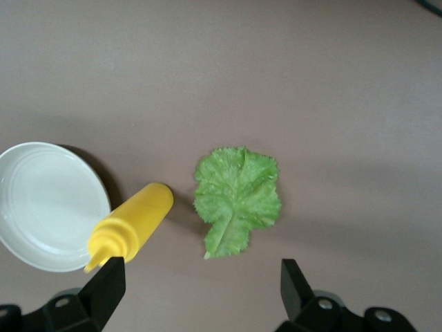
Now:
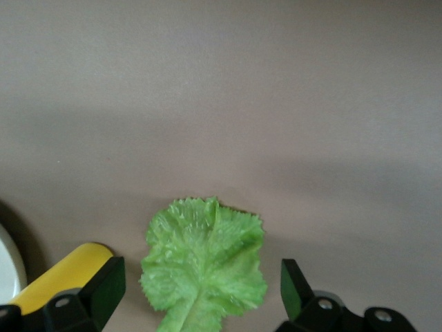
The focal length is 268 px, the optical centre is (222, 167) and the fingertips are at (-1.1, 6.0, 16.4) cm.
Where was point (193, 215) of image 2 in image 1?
[228, 159]
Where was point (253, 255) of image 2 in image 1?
[271, 184]
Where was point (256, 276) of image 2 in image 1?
[273, 196]
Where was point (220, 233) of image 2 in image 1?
[248, 168]
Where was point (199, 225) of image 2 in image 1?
[232, 166]
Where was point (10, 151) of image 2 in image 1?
[99, 120]
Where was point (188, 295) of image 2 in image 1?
[226, 214]
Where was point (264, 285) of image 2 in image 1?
[279, 203]
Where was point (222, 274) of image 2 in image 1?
[249, 199]
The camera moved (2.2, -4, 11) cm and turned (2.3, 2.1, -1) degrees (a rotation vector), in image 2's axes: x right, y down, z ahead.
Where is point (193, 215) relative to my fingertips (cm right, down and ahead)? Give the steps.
Match in image 1: (228, 159)
Lens distortion: small
Corrected for the turn = (228, 159) rotated by (-2.3, -2.1, 1) degrees = (218, 170)
Shift in y = 170 - 215 = -45 px
Pixels from centre = 170 - 167 = 3 px
Depth = (focal length × move down - pixels from centre × move ahead) / shift = (268 × (-4) - 3 × 11) / (-45) = (-1072 - 33) / (-45) = -1105 / (-45) = 24.6 cm
Right of the camera = (x - centre x) × depth / focal length = (193 - 222) × 24.6 / 268 = -2.7 cm
Down from the camera = (y - centre y) × depth / focal length = (215 - 167) × 24.6 / 268 = 4.4 cm
Offset = (right, down, depth) - fingertips = (-2.7, 4.4, 24.6) - (-1.1, 6.0, 16.4) = (-1.6, -1.6, 8.2) cm
Is that point where the fingertips would close? no
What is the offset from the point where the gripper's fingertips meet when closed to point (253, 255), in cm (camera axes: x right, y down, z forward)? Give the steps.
Match in image 1: (271, 184)
Lens distortion: small
Corrected for the turn = (271, 184) rotated by (-2.3, -2.1, 1) degrees = (261, 195)
Shift in y = 195 - 255 = -60 px
Pixels from centre = 195 - 167 = 28 px
Depth = (focal length × move down - pixels from centre × move ahead) / shift = (268 × (-4) - 28 × 11) / (-60) = (-1072 - 308) / (-60) = -1380 / (-60) = 23.0 cm
Right of the camera = (x - centre x) × depth / focal length = (253 - 222) × 23.0 / 268 = 2.7 cm
Down from the camera = (y - centre y) × depth / focal length = (255 - 167) × 23.0 / 268 = 7.6 cm
Offset = (right, down, depth) - fingertips = (2.7, 7.6, 23.0) - (-1.1, 6.0, 16.4) = (3.8, 1.6, 6.6) cm
Is that point where the fingertips would close? no
